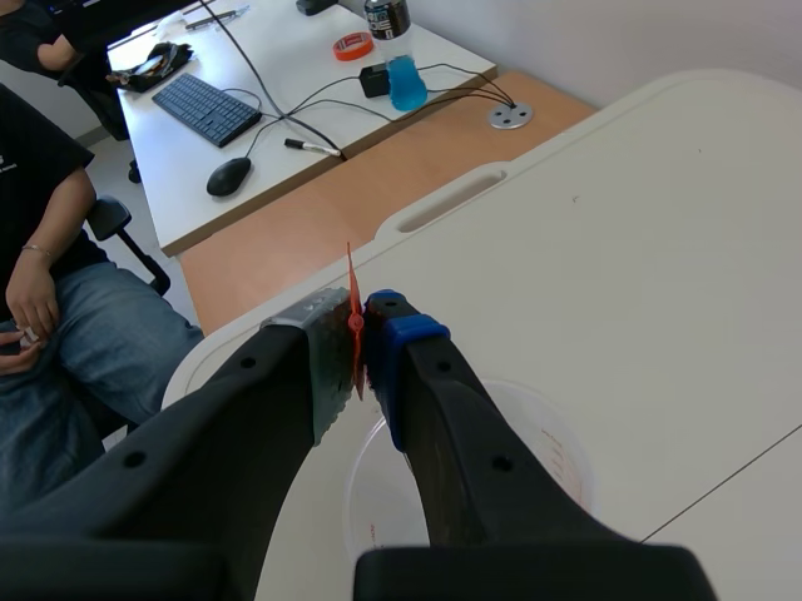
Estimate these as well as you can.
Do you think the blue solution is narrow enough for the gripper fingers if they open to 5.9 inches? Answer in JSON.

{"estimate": true}

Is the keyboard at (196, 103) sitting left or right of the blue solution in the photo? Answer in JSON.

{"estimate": "left"}

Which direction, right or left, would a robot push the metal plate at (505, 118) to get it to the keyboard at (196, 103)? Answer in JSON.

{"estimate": "left"}

